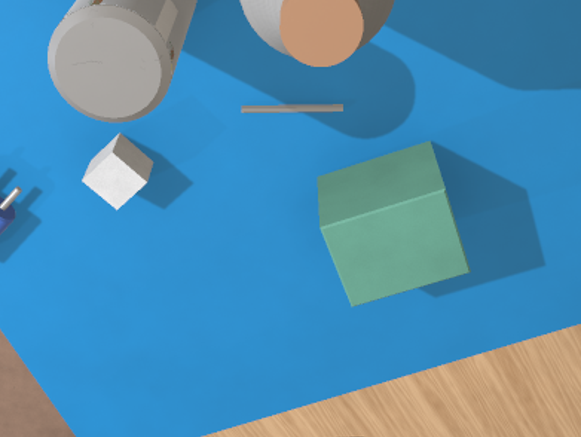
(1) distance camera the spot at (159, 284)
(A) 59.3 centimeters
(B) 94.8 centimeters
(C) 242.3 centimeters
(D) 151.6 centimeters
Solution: (A) 59.3 centimeters
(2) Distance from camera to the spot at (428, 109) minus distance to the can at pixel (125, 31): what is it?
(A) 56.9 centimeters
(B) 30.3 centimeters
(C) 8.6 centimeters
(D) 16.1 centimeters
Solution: (D) 16.1 centimeters
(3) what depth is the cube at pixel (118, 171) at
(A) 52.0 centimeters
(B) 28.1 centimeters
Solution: (A) 52.0 centimeters
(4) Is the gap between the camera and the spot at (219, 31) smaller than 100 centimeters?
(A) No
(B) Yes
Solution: (B) Yes
